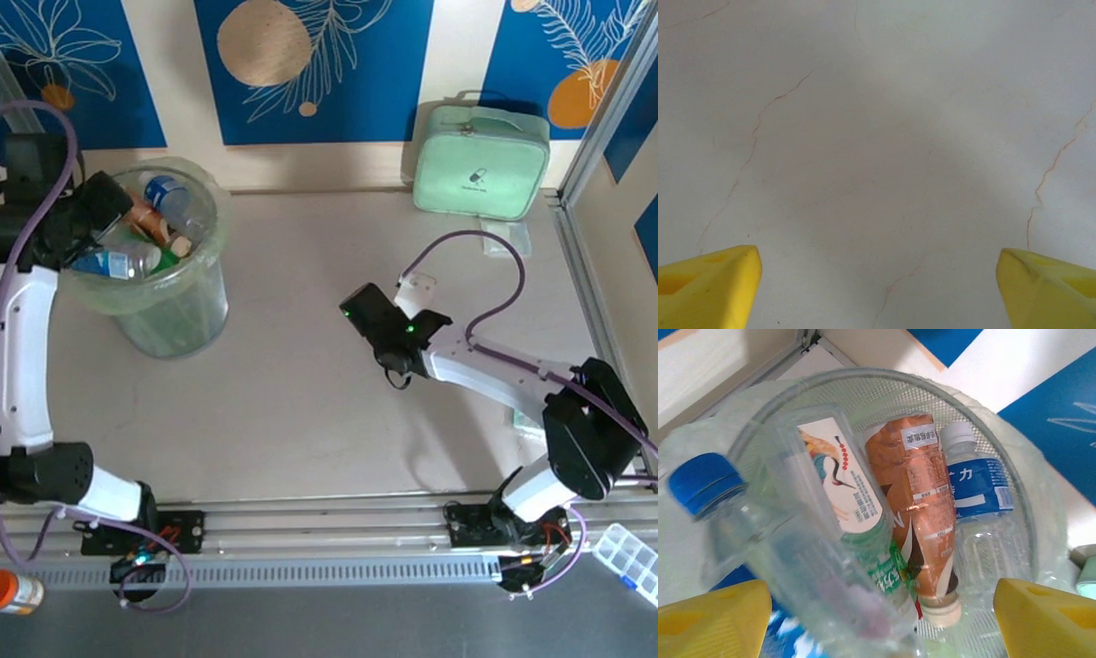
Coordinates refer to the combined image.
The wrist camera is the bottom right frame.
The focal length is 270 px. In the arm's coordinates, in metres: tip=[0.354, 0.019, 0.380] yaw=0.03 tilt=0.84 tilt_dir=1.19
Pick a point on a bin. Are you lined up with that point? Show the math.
Bin: pixel (1014, 466)
Going straight down, the gripper lands at: (832, 588)
Error right in the image: about 0.173 m
Error up in the image: about 0.105 m
Image right, in the arm's axes = (cos(yaw), sin(yaw)) = (cos(0.03), sin(0.03)) = (1.000, 0.030)
Image up, in the arm's axes = (-sin(yaw), cos(yaw)) = (-0.030, 1.000)
Move = error right * image right + error up * image up = 0.173 * (1.000, 0.030) + 0.105 * (-0.030, 1.000) = (0.170, 0.110) m
Goal = tip + move = (0.354, 0.019) + (0.170, 0.110) = (0.524, 0.129) m
Distance to move = sqrt(0.170^2 + 0.110^2) = 0.202 m
Lined up (within 0.02 m)? 0.202 >= 0.02, so no
